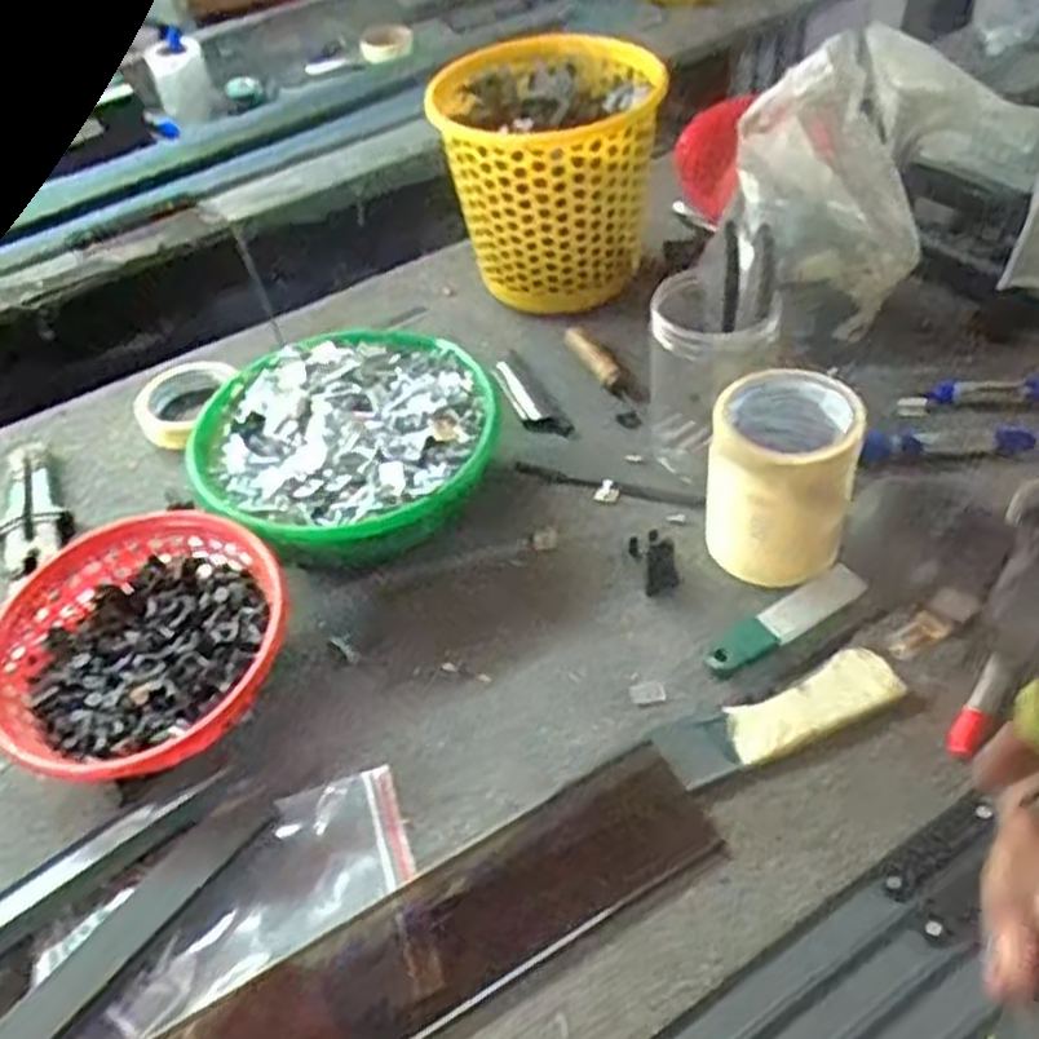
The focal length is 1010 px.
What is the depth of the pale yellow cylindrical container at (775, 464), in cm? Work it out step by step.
Endpoints: (785, 367), (785, 588)
Real size ≈ 15.0 cm
Size in pixels = 588 − 367 = 221 px
Depth = focal length × real size ÷ size in pixels = 1010 × 15.0 ÷ 221 = 68.6 cm
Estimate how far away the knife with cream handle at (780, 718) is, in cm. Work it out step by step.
Endpoints: (670, 766), (893, 668)
Real size ≈ 15.0 cm
Size in pixels = √((893 − 670)² + (766 − 668)²) = 244 px
Depth = focal length × real size ÷ size in pixels = 1010 × 15.0 ÷ 244 = 62.1 cm
